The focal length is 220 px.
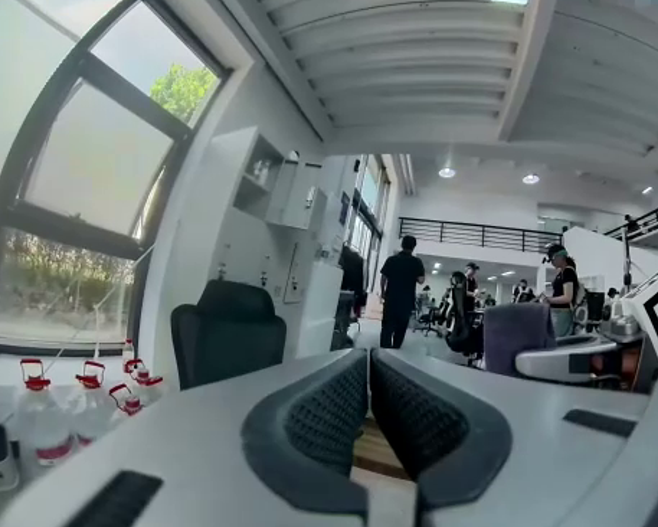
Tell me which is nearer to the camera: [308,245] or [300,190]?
[300,190]

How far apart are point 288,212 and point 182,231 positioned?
627mm

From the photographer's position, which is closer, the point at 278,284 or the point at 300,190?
the point at 300,190

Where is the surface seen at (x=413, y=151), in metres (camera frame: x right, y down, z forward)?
(0.921, -1.252, 2.111)

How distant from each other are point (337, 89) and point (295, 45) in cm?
60.6

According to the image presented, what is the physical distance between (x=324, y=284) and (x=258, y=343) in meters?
1.01

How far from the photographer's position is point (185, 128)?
1.30 meters

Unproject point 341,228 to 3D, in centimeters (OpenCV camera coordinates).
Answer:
(19.9, -55.9, 342.5)

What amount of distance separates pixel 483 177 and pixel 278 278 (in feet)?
19.63

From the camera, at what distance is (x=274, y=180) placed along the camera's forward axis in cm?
132.9

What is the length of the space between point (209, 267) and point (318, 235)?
1022 mm

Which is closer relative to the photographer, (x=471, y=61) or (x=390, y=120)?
(x=471, y=61)

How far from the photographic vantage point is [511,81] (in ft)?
3.28

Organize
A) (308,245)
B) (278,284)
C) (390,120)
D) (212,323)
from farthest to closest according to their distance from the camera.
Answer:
(390,120) > (308,245) > (278,284) > (212,323)

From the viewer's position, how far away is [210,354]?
3.064 ft

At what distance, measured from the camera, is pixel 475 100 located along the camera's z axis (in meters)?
1.38

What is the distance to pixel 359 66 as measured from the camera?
4.851 ft

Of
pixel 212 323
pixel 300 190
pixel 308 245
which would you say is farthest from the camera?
pixel 308 245

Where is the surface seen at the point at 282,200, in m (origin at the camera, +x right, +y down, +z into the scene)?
(-0.284, -0.372, 1.290)

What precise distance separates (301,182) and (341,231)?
2.18 m

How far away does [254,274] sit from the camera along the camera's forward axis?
125.7 cm

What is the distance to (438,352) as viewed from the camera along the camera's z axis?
128.05 inches

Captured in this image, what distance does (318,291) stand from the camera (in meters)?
1.95
